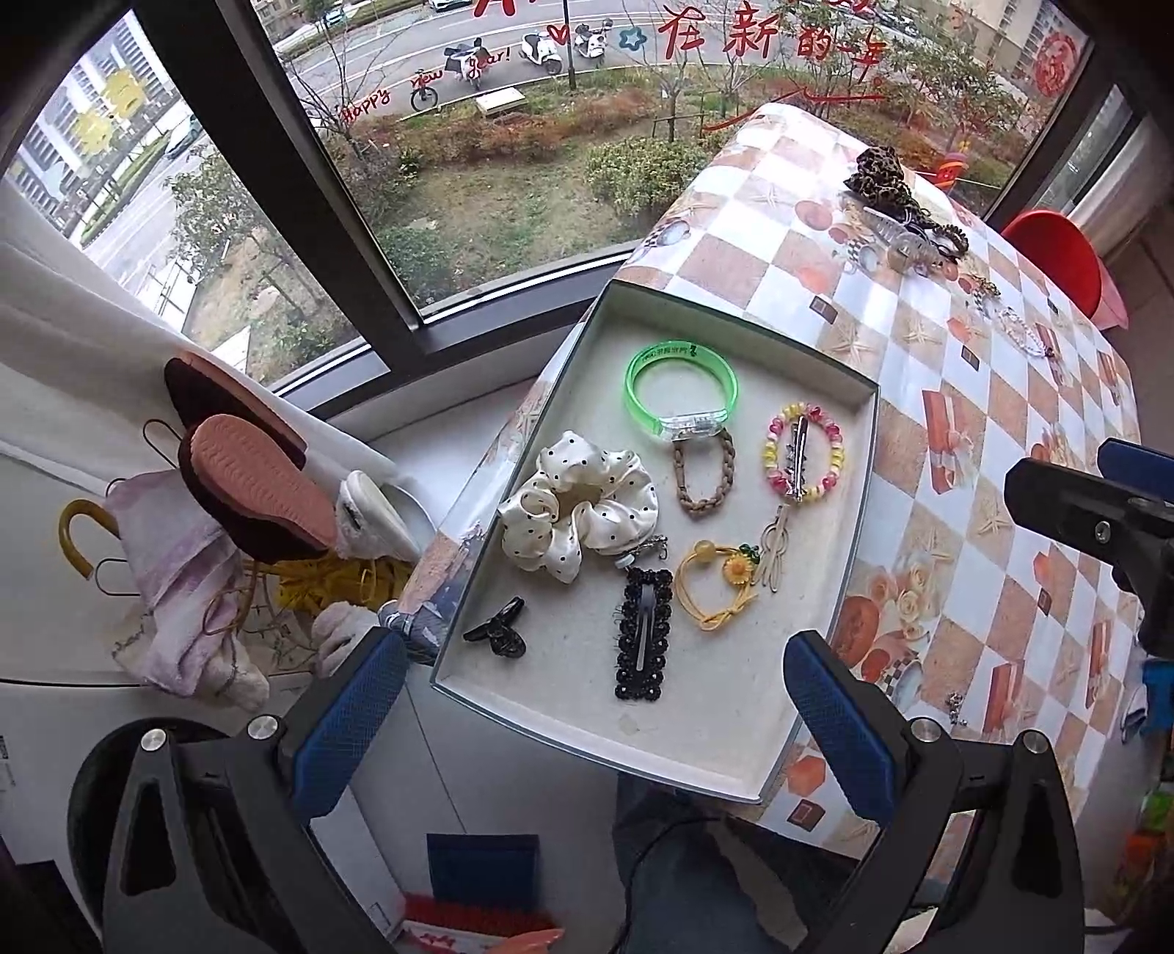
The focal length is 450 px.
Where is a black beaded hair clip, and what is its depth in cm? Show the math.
Position in the image: (646, 610)
Edge pixels: (620, 632), (667, 636)
Size in the image = √((667 - 620)² + (636 - 632)²) = 47 px
True size ≈ 2.9 cm
Depth = focal length × true size / size in the image = 450 × 2.9 / 47 = 27.8 cm
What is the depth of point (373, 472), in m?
0.801
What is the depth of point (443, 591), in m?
0.288
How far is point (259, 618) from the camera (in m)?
0.685
